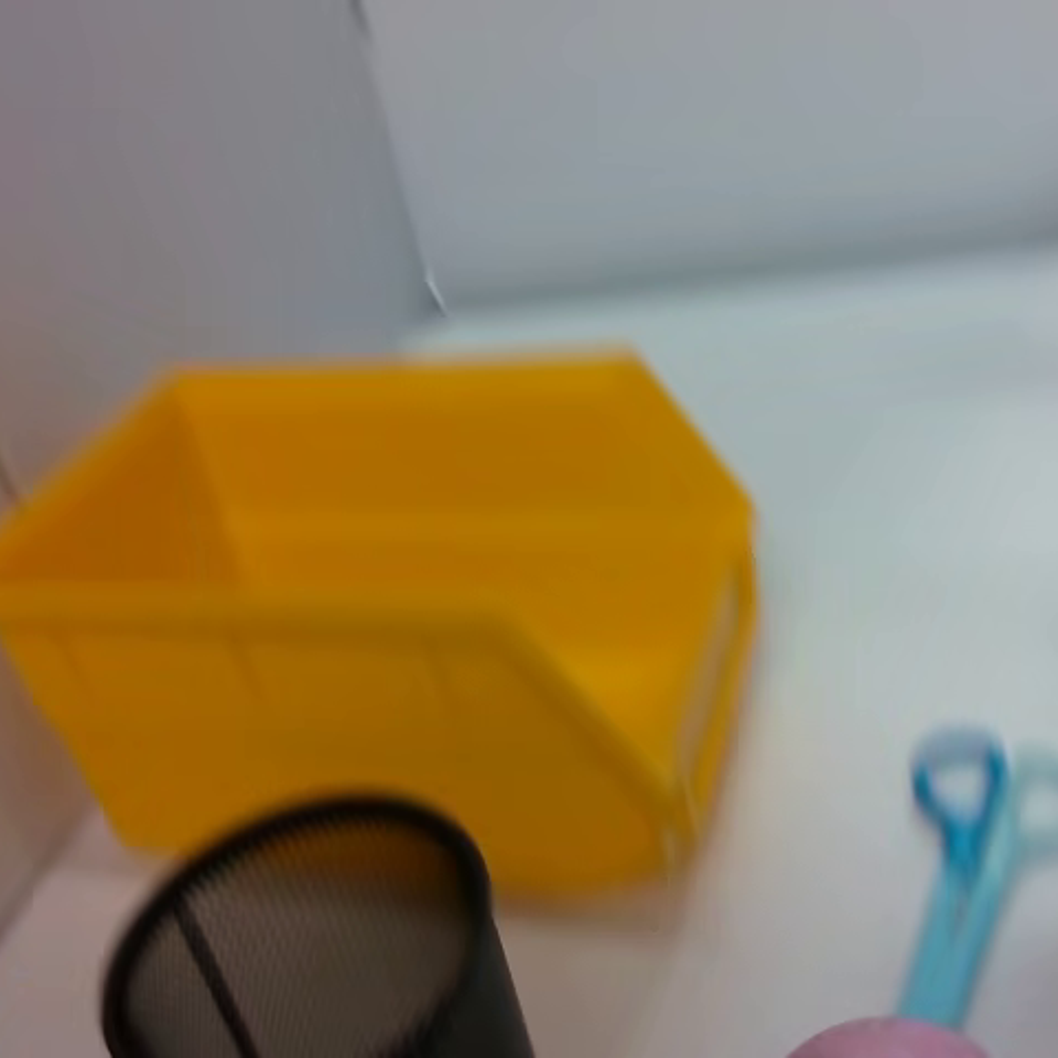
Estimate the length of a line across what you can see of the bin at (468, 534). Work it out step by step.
True span ≈ 24.0 cm
Edges: (8, 650), (754, 614)
Span in the image = √((754 - 8)² + (650 - 614)²) = 747 px
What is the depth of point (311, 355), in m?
0.681
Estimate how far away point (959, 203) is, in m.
0.755
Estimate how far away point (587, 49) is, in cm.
74.1
